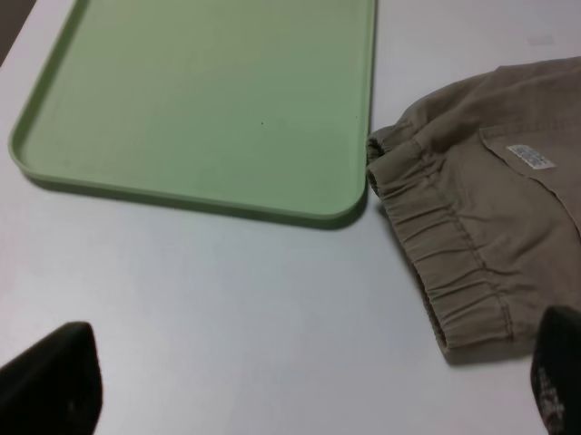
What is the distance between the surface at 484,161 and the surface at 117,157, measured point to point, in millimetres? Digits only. 280
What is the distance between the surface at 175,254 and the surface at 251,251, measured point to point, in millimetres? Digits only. 53
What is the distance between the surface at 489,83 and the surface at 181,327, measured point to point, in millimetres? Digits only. 312
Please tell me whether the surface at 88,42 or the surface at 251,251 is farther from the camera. surface at 88,42
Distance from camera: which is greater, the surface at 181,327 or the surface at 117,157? surface at 117,157
